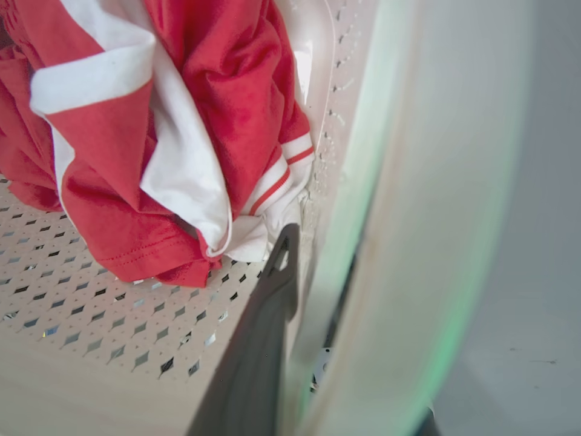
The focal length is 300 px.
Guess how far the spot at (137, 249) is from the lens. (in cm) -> Its depth is about 15.8cm.
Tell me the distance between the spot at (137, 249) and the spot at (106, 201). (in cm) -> Approximately 2.8cm.
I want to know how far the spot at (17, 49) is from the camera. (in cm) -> That's 14.7cm.
